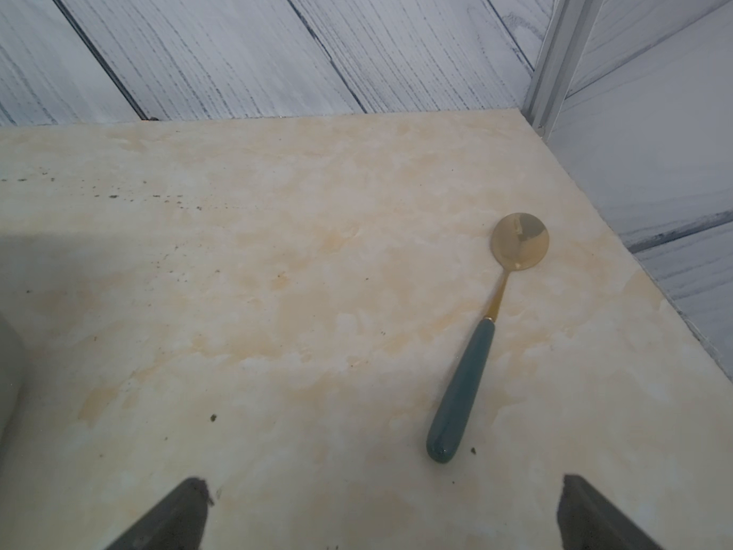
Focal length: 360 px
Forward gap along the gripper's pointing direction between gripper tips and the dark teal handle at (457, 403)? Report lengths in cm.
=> 8
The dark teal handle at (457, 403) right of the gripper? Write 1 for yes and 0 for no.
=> 1
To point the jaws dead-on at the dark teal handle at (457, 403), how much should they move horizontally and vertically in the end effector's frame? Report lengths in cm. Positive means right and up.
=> 4, -5
